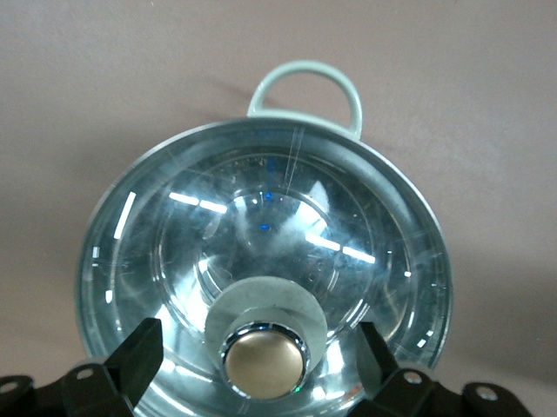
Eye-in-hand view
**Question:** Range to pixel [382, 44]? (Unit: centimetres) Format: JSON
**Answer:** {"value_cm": 31.1}

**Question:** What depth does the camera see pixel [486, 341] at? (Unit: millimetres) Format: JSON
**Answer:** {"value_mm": 374}

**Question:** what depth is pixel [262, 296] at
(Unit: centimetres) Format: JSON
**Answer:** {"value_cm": 17.3}

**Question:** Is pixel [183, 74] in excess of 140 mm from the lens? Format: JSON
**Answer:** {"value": true}

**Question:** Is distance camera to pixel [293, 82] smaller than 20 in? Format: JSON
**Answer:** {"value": true}

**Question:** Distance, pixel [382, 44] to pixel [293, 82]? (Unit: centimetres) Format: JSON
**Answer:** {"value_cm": 8.9}

